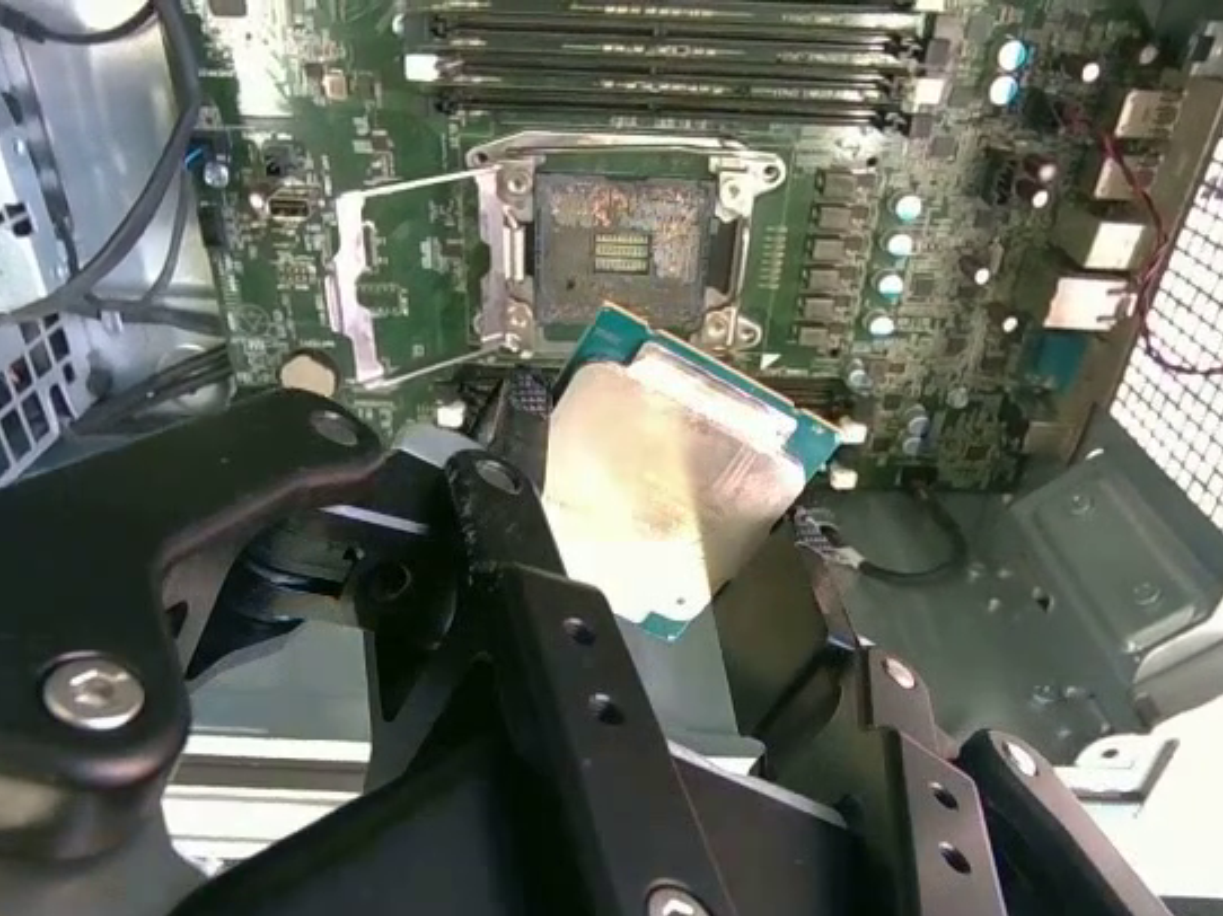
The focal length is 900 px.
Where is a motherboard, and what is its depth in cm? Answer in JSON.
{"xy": [863, 201], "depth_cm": 29.3}
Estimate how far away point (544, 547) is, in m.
0.10
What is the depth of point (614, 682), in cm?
8.2
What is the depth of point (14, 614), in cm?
6.3
